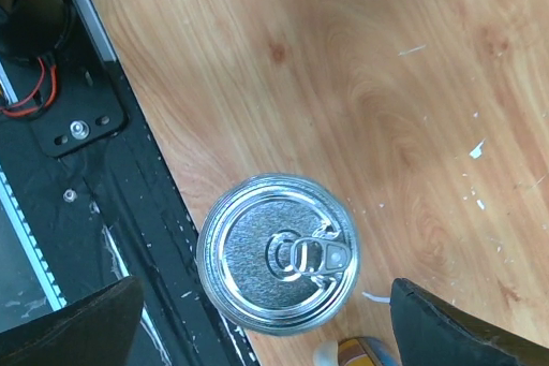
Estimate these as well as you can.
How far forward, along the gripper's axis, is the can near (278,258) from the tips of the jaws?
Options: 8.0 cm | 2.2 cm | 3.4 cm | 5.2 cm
5.2 cm
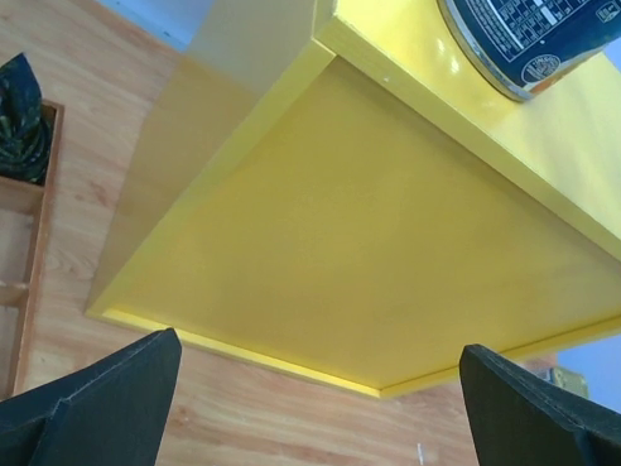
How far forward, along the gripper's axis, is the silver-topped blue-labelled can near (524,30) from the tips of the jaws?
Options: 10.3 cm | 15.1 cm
15.1 cm
